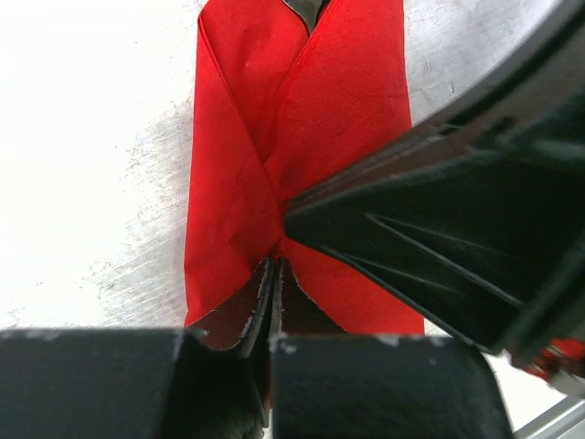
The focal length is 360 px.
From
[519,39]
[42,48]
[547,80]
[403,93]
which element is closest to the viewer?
[547,80]

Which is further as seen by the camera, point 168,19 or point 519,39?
point 519,39

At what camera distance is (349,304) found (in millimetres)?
158

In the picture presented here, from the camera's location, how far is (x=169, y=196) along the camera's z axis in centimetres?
13.6

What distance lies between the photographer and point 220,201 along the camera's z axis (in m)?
0.132

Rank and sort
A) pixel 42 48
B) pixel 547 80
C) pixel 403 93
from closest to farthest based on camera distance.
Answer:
pixel 547 80, pixel 42 48, pixel 403 93

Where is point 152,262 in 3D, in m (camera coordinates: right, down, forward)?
(-0.054, 0.015, 0.140)

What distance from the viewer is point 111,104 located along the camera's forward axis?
0.124 meters

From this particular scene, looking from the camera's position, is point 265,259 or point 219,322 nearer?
point 219,322

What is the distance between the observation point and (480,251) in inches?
3.87

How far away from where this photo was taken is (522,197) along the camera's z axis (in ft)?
0.274

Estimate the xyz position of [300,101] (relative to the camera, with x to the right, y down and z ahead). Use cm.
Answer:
(0.4, -4.5, 13.3)

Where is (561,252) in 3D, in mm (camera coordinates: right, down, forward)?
(61, 7, 79)

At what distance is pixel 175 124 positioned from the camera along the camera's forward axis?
13.1 centimetres

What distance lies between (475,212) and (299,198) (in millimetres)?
60

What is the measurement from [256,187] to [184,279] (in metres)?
0.049

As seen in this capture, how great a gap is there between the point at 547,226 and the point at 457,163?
2.7 cm

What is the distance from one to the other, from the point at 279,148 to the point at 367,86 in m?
0.042

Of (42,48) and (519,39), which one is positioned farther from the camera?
(519,39)

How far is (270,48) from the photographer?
0.424ft

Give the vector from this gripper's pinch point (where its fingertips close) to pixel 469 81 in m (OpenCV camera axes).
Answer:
(0.086, -0.081, 0.012)

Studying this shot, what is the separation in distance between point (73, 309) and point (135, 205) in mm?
47

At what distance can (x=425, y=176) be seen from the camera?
0.091 meters

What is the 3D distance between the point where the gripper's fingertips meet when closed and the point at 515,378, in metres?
0.177

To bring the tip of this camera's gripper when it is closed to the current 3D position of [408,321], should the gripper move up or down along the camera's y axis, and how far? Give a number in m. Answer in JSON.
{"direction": "down", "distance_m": 0.028}

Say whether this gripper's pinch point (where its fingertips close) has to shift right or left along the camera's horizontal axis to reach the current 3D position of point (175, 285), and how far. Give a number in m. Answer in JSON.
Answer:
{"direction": "left", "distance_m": 0.042}

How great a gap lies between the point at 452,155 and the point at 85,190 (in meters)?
0.120
